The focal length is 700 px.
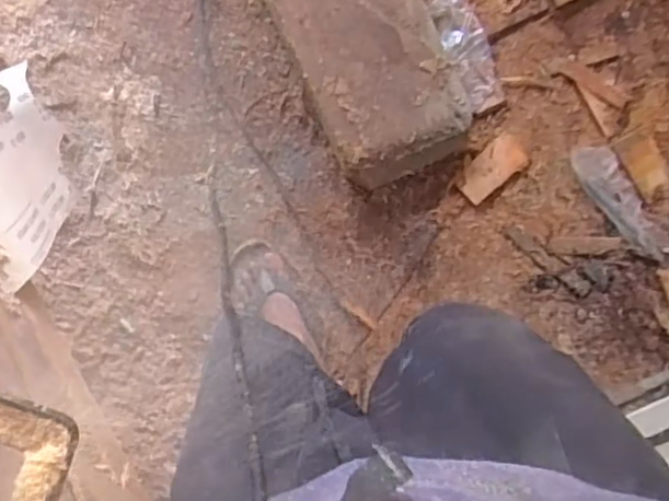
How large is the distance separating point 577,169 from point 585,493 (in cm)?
94.8

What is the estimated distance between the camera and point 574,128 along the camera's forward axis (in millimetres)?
1274

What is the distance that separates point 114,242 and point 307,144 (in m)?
0.38

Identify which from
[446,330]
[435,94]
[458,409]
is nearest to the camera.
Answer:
[458,409]

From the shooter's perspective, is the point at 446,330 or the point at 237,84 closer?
the point at 446,330

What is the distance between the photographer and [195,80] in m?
1.18

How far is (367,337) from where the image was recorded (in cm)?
123.9

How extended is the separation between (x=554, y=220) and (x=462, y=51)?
1.107 ft

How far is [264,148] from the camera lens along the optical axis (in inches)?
47.62

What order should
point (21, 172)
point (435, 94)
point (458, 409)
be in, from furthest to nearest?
point (435, 94), point (21, 172), point (458, 409)

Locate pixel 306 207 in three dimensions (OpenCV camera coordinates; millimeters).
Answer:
(-51, -76, 1218)

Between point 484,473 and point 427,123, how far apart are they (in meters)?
0.81

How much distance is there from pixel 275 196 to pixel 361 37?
300 mm

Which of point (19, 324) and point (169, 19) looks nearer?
point (19, 324)

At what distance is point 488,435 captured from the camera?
508 mm

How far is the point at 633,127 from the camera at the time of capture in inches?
50.83

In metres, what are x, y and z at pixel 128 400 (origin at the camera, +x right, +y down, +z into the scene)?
(-0.357, 0.261, 1.178)

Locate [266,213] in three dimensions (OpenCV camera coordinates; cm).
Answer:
(-12.0, -6.4, 121.6)

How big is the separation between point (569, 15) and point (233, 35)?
58.8 cm

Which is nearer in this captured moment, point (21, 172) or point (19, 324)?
point (19, 324)

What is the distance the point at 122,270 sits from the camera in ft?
3.87

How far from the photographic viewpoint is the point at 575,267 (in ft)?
4.20

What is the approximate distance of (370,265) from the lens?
123.3 centimetres
